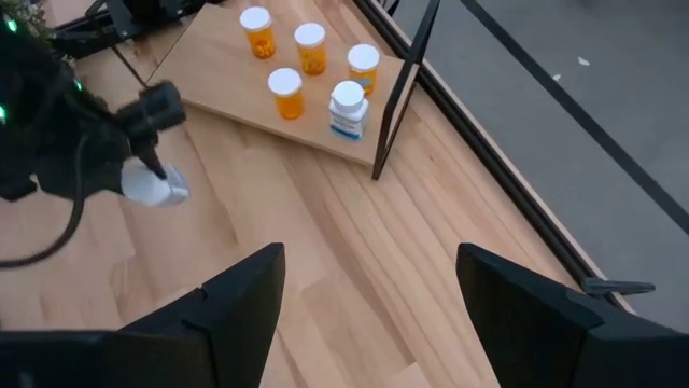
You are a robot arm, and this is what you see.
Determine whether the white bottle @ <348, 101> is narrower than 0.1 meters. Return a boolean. True
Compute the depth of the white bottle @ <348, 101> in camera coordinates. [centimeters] 44.4 centimeters
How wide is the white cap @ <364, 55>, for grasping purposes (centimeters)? 4.4 centimeters
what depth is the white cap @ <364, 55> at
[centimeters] 49.4 centimeters
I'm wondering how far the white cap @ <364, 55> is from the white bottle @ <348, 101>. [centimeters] 9.6 centimeters
